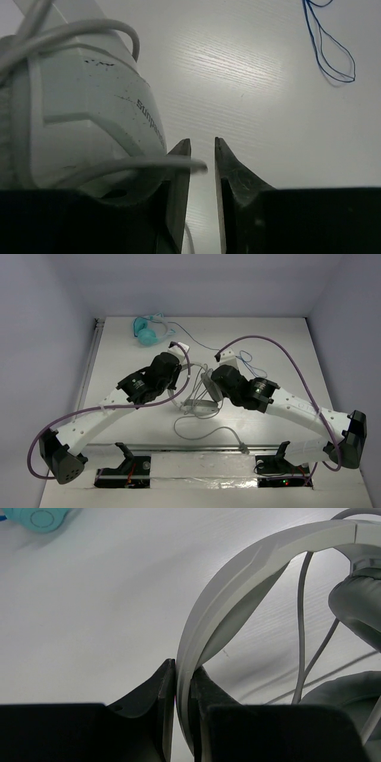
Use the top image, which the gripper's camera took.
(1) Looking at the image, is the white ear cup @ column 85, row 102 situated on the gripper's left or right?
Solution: left
